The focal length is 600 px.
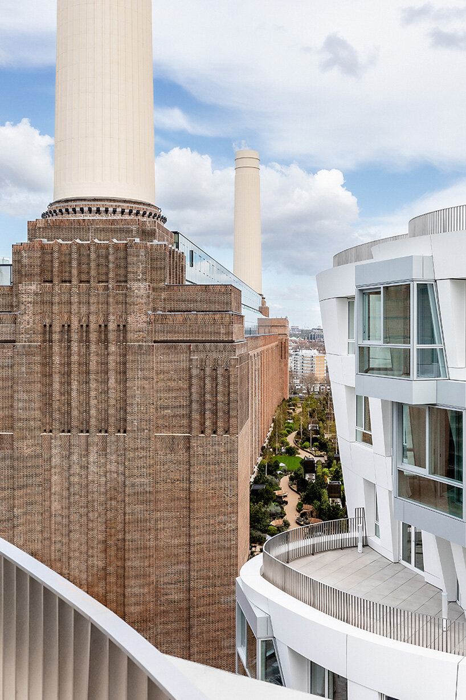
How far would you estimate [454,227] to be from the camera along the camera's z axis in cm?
1214

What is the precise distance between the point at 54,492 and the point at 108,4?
882 inches

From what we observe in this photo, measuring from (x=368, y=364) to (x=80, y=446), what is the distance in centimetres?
1505

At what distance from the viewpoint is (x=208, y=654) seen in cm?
2414

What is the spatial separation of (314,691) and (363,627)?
2298 millimetres

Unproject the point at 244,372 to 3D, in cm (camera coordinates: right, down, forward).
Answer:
(50, 99, 2669)

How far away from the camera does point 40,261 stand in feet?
81.0

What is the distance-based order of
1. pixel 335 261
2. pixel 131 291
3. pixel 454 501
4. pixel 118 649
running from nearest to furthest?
pixel 118 649, pixel 454 501, pixel 335 261, pixel 131 291

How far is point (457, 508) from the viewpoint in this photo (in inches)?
431

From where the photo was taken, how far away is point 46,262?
24.9 meters

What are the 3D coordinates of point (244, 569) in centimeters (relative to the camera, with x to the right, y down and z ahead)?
(27, 531, 1443)

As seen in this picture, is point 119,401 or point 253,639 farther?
point 119,401

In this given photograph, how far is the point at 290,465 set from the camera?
64.5 m

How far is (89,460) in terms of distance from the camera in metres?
24.4

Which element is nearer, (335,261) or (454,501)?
(454,501)

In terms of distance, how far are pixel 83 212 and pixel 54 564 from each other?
52.8 feet

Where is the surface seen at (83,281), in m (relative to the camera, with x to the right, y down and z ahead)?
(-6.21, -2.84, 24.78)

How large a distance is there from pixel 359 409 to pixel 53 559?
1508 cm

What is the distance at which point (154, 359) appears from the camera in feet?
80.0

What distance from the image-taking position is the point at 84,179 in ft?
95.1

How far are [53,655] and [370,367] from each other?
954 centimetres

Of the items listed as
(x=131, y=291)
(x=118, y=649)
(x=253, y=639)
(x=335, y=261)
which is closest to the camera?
(x=118, y=649)

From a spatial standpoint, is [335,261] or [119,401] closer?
[335,261]
